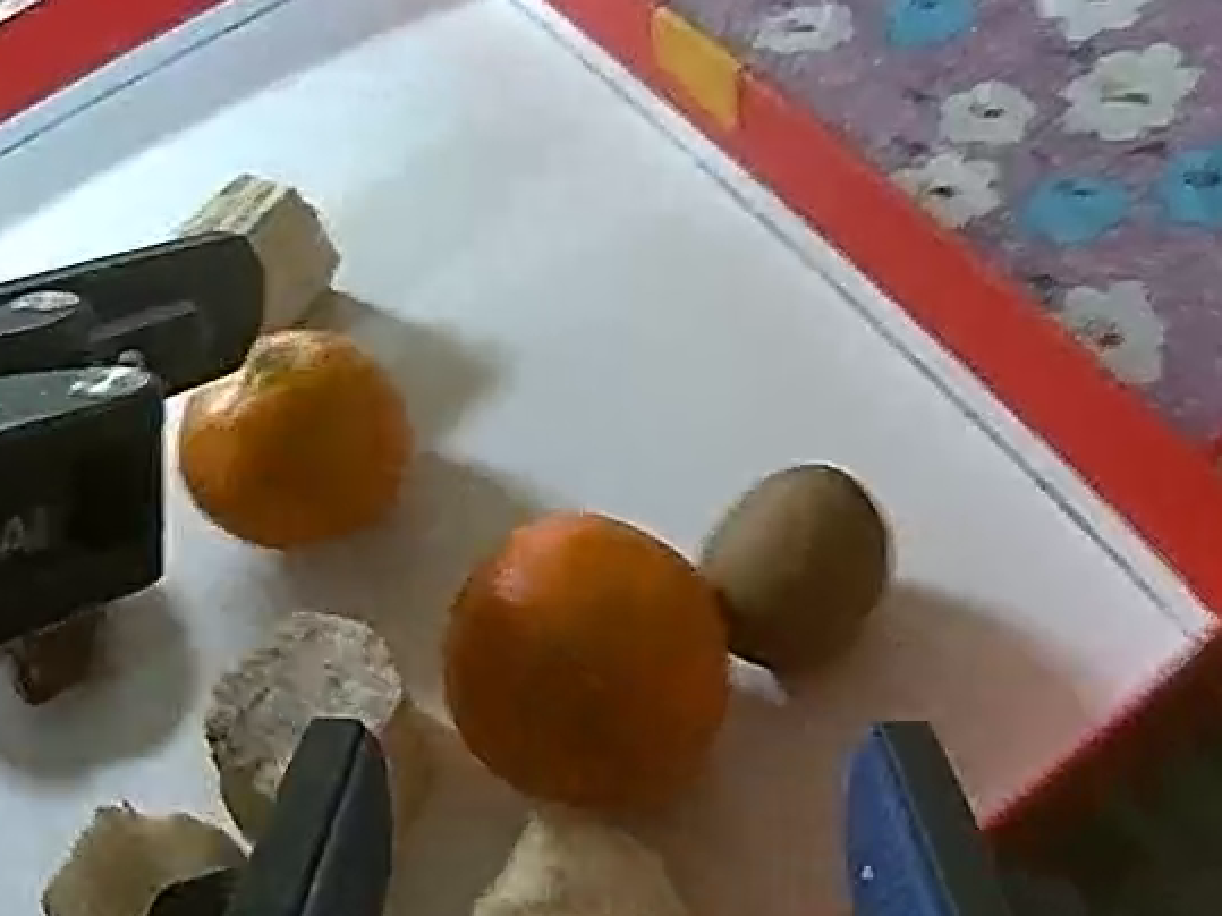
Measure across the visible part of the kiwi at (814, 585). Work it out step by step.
Real size ≈ 2.3 cm
Opposite edges: (732, 503), (863, 634)
Apparent size = √((863 − 732)² + (634 − 503)²) = 185 px
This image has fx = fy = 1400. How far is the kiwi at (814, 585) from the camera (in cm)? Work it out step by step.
Depth = focal length × real size / apparent size = 1400 × 2.3 / 185 = 17.4 cm
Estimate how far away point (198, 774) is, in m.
0.185
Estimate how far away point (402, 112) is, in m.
0.275
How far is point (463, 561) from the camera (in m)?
0.201
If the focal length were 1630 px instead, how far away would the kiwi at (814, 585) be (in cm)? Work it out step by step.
Depth = focal length × real size / apparent size = 1630 × 2.3 / 185 = 20.3 cm
